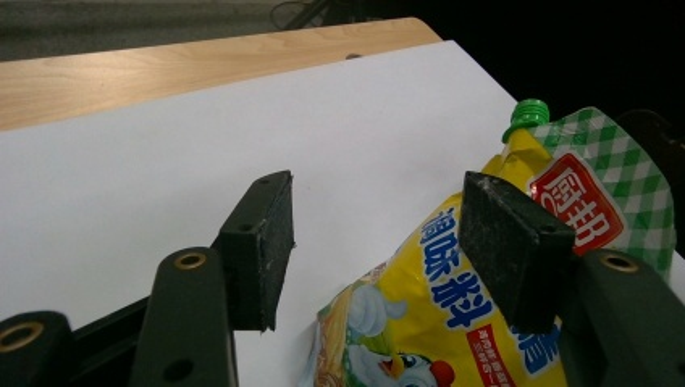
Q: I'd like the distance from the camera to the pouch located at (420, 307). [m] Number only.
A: 0.159
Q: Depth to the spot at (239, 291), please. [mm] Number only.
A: 76
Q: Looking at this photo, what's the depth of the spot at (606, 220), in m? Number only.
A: 0.117
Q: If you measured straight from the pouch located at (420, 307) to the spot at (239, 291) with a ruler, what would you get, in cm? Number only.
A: 10.5
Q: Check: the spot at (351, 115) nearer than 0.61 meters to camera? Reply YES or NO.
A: YES
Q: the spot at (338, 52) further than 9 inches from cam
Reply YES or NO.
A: YES
